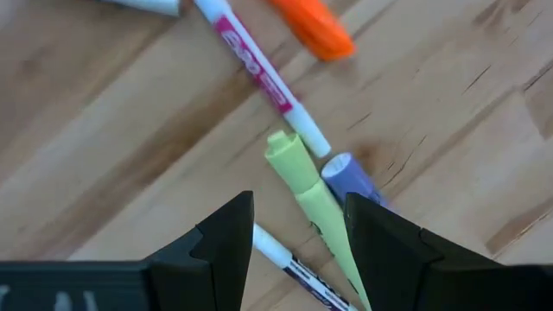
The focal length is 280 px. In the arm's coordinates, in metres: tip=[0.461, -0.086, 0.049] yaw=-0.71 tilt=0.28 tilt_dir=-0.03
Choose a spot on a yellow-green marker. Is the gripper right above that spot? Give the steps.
Yellow-green marker: pixel (297, 168)
Spot straight below the gripper: (287, 188)
Offset right in the image ≈ 0.004 m
Offset up in the image ≈ 0.010 m
Image right, in the arm's axes = (cos(yaw), sin(yaw)) = (cos(-0.71), sin(-0.71)) = (0.758, -0.652)
Image up, in the arm's axes = (-sin(yaw), cos(yaw)) = (0.652, 0.758)
Move = offset right × image right + offset up × image up = 0.004 × (0.758, -0.652) + 0.010 × (0.652, 0.758) = (0.010, 0.005) m
Target = tip + move = (0.461, -0.086) + (0.010, 0.005) = (0.471, -0.081) m
Distance to move = √(0.010² + 0.005²) = 0.011 m
Lined up (within 0.02 m)? 0.011 < 0.02, so yes
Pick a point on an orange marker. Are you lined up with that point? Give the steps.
Orange marker: pixel (315, 31)
Spot straight below the gripper: (287, 188)
Offset right in the image ≈ 0.013 m
Offset up in the image ≈ 0.072 m
Image right, in the arm's axes = (cos(yaw), sin(yaw)) = (cos(-0.71), sin(-0.71)) = (0.758, -0.652)
Image up, in the arm's axes = (-sin(yaw), cos(yaw)) = (0.652, 0.758)
Move = offset right × image right + offset up × image up = 0.013 × (0.758, -0.652) + 0.072 × (0.652, 0.758) = (0.057, 0.046) m
Target = tip + move = (0.461, -0.086) + (0.057, 0.046) = (0.518, -0.040) m
Distance to move = √(0.057² + 0.046²) = 0.073 m
Lined up (within 0.02 m)? 0.073 ≥ 0.02, so no
